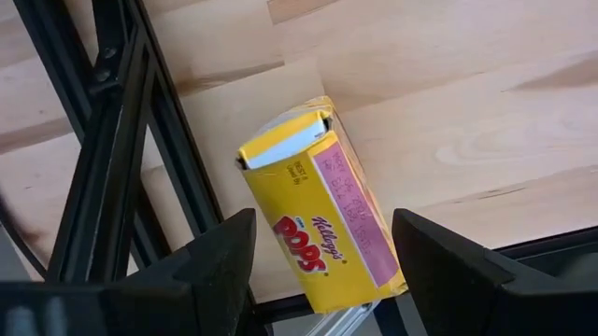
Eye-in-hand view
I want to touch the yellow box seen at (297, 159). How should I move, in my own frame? left by 1.1 cm; up by 2.4 cm; forward by 0.2 cm
